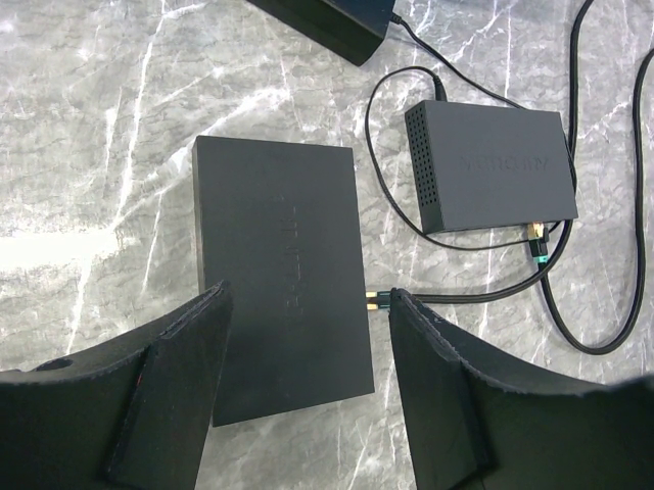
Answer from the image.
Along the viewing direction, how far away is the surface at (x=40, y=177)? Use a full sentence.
The z-distance from the camera to the surface at (x=40, y=177) is 8.2 inches.
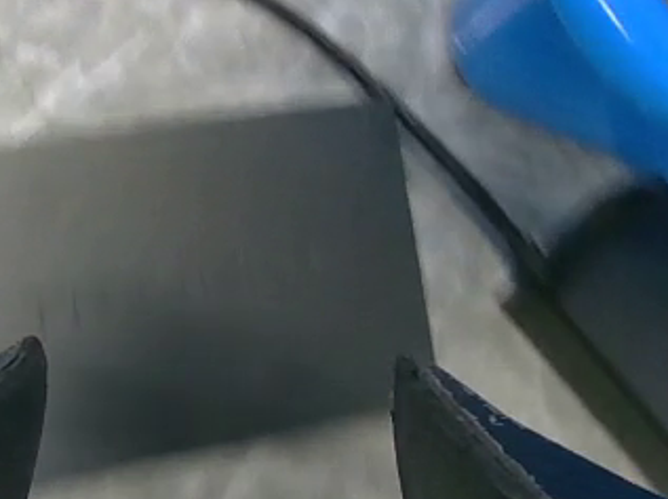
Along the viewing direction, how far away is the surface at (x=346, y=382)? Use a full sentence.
The z-distance from the camera to the surface at (x=346, y=382) is 9.9 inches.
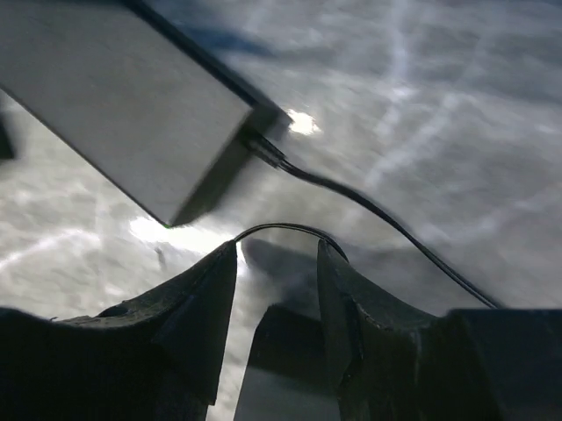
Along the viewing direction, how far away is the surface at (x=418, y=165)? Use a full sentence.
The z-distance from the camera to the surface at (x=418, y=165) is 5.5 inches.
